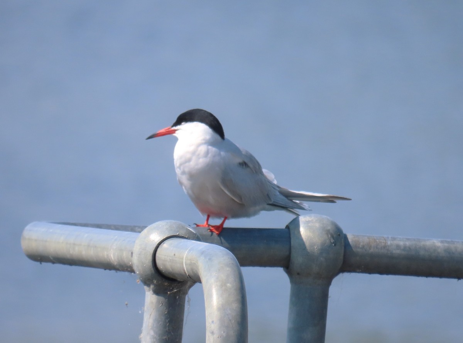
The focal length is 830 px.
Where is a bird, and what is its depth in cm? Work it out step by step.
Pixel: (226, 174)
Endpoints: (158, 130), (298, 214)
Span in pixels = √((298 - 158)² + (214 - 130)²) = 163 px
Physical span ≈ 20.3 cm
Depth = focal length · physical span / span in pixels = 830 · 20.3 / 163 = 103.4 cm
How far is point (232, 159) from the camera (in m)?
1.031
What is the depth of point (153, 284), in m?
0.618
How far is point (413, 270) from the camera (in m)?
0.694
